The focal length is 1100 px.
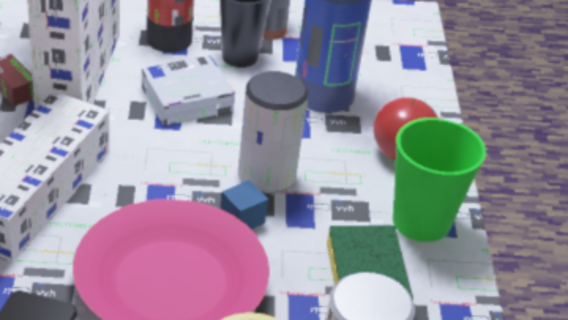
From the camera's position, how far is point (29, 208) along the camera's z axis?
3.548ft

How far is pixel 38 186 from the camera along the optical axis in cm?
108.7

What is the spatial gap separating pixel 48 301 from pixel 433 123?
17.18 inches

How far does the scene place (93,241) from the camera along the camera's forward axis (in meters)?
1.093

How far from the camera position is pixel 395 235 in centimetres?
113.4

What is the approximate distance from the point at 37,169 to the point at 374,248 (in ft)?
1.158

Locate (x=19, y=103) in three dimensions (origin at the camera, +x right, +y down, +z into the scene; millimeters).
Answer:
(-311, -67, 1280)

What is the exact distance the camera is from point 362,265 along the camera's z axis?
43.13 inches

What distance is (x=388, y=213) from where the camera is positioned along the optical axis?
1.199 m

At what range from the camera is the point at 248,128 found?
3.802 feet

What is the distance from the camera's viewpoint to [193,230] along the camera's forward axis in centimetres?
113.4

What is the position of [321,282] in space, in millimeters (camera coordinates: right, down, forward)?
(38, 124, 1109)

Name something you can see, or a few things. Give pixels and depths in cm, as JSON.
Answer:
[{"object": "can", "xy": [272, 130], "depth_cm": 114.4}]
